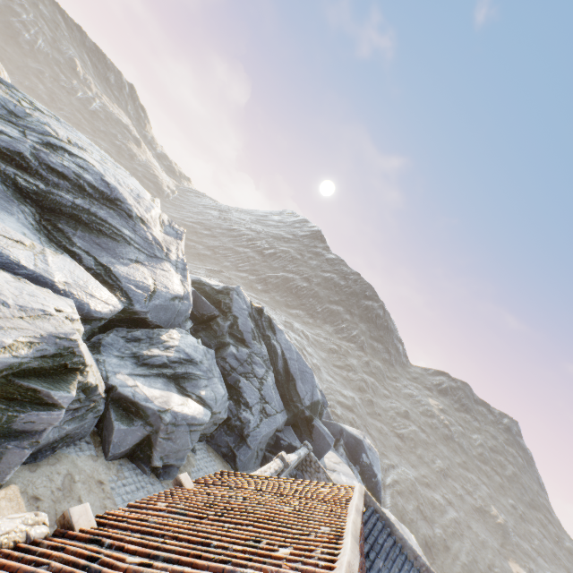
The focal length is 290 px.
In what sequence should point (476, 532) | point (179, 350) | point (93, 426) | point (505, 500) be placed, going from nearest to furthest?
point (93, 426)
point (179, 350)
point (476, 532)
point (505, 500)

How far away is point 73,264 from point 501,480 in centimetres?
10541

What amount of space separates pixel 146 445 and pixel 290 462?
6765 millimetres

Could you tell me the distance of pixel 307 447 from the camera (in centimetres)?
1905

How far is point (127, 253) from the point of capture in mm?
14781

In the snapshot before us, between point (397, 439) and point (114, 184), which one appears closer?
point (114, 184)

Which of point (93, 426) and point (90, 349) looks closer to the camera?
point (93, 426)

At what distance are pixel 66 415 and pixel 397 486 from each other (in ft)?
157

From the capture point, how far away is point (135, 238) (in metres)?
15.8

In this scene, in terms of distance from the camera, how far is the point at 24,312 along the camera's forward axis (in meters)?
7.23

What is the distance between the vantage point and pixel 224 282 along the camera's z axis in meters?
73.2

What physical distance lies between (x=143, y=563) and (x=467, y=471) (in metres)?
87.5

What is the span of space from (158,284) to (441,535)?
5141cm

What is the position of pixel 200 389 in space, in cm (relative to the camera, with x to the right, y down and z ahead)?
(-427, 507, 1416)

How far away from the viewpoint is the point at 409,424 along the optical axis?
219 feet

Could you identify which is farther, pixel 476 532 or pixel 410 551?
pixel 476 532

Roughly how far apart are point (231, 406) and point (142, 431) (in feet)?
22.7

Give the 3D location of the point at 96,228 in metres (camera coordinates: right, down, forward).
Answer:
(-9.39, -2.85, 14.14)

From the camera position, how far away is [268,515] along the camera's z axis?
5512 millimetres

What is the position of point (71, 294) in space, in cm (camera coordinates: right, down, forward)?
(-751, 27, 999)

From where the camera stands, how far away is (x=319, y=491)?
7395 mm

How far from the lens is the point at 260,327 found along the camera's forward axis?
23.7 meters

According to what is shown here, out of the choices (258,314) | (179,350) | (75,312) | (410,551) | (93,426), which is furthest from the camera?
(258,314)
